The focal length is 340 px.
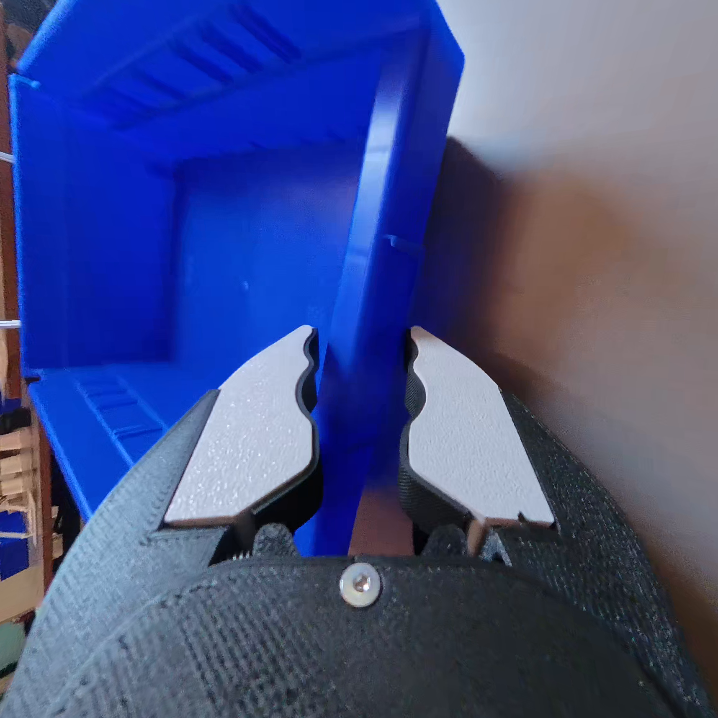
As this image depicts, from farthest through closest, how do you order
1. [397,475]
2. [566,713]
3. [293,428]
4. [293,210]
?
[293,210] > [397,475] > [293,428] > [566,713]

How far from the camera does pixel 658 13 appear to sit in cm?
10.0

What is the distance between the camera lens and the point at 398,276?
0.388 feet

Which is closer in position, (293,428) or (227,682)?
(227,682)

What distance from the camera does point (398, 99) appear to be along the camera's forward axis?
10.1 centimetres

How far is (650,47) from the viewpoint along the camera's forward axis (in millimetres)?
102

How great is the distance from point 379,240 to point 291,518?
83 mm

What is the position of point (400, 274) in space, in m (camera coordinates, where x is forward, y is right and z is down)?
(0.119, 0.015, -0.030)

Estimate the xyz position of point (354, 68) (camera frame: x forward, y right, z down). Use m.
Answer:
(0.122, -0.002, -0.107)

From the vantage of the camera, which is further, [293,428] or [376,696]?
[293,428]

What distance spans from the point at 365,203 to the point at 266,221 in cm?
13.4

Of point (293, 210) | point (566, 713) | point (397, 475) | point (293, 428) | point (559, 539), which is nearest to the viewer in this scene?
point (566, 713)

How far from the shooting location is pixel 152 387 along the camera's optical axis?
0.275 metres

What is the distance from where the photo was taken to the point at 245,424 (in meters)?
0.083

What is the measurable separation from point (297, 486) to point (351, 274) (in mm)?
72

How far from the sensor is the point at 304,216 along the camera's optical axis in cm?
19.7

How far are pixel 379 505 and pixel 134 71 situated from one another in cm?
26.6

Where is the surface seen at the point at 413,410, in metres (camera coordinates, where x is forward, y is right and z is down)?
(0.106, 0.017, 0.016)

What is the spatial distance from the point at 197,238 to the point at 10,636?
6.305 meters

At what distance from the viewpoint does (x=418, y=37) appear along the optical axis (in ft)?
0.317

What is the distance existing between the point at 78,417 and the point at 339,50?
253mm

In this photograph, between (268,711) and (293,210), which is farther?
(293,210)

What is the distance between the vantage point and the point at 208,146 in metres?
0.246
